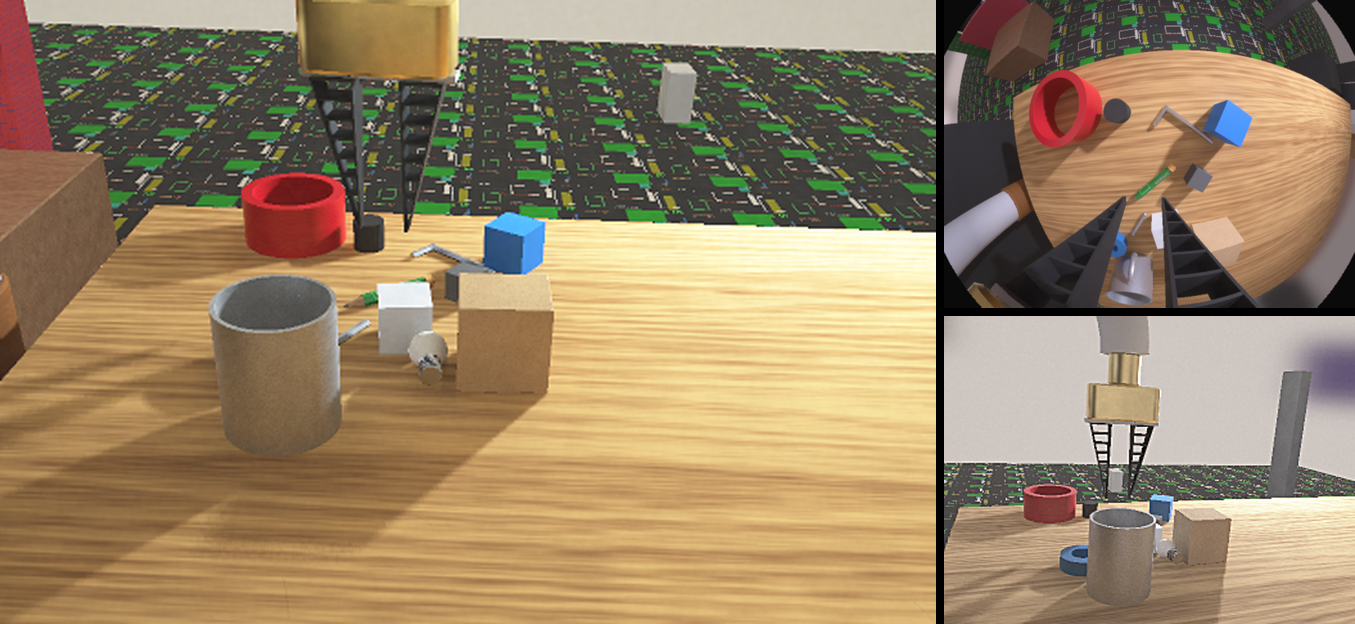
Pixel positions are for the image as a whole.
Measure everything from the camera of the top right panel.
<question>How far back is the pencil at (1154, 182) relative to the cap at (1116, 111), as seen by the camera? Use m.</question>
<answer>0.033 metres</answer>
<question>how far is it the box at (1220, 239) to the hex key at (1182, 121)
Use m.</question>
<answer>0.175 metres</answer>
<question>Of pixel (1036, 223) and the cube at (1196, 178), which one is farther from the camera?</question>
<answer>Pixel (1036, 223)</answer>
